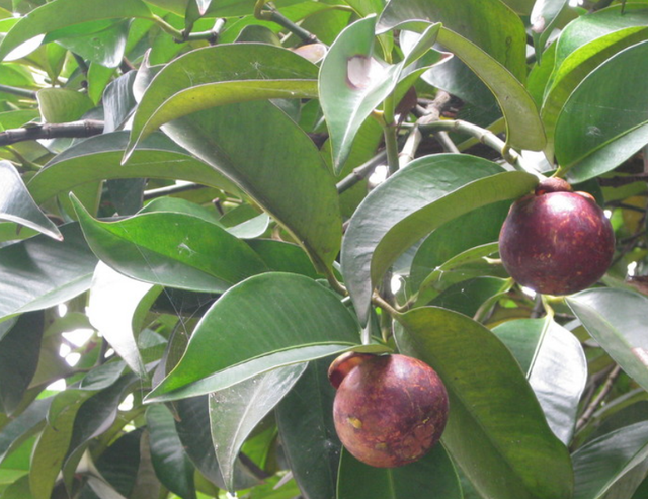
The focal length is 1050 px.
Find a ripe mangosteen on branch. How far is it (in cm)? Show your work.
Pixel: (387, 407)
Edge pixels: (333, 361), (432, 445)
Span in pixels = √((432 - 333)² + (445 - 361)²) = 130 px
True span ≈ 6.4 cm
Depth = focal length × true span / span in pixels = 1050 × 6.4 / 130 = 51.7 cm
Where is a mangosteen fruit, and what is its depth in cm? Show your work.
Pixel: (556, 240)
Edge pixels: (501, 229), (614, 251)
Span in pixels = √((614 - 501)² + (251 - 229)²) = 115 px
True span ≈ 5.8 cm
Depth = focal length × true span / span in pixels = 1050 × 5.8 / 115 = 53.0 cm
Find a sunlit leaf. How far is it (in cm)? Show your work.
Pixel: (259, 333)
Edge pixels: (148, 396), (338, 301)
Span in pixels = √((338 - 148)² + (396 - 301)²) = 212 px
True span ≈ 10.1 cm
Depth = focal length × true span / span in pixels = 1050 × 10.1 / 212 = 50.0 cm
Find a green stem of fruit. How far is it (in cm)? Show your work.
Pixel: (482, 139)
Edge pixels: (421, 125), (544, 176)
Span in pixels = √((544 - 421)² + (176 - 125)²) = 133 px
True span ≈ 7.6 cm
Depth = focal length × true span / span in pixels = 1050 × 7.6 / 133 = 60.0 cm
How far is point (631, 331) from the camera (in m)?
0.583
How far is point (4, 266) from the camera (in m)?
0.651
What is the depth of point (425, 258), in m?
0.629
